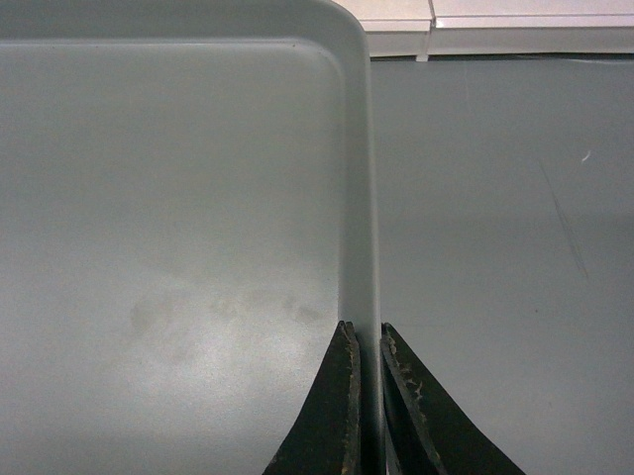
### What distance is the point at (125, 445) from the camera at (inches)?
From where the picture was taken, the point at (125, 445) is about 3.8 in away.

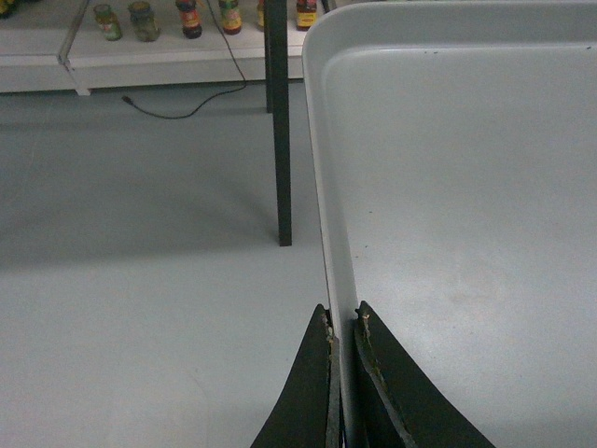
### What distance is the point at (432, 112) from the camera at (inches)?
From where the picture was taken, the point at (432, 112) is about 5.9 in away.

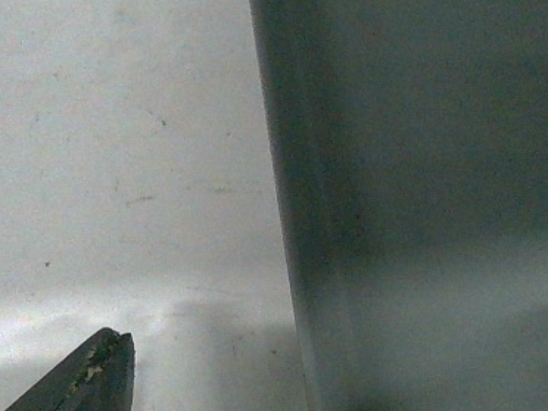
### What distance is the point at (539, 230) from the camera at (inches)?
From where the picture was taken, the point at (539, 230) is about 4.3 in away.

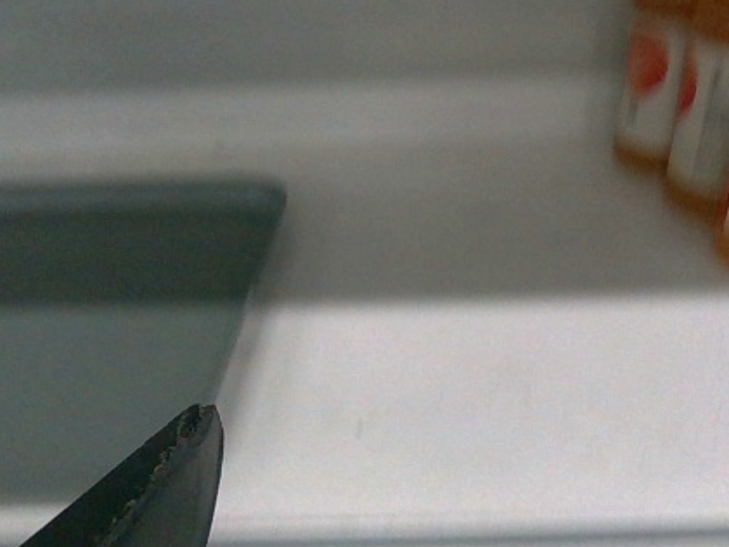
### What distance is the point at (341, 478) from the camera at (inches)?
From where the picture was taken, the point at (341, 478) is about 10.9 in away.

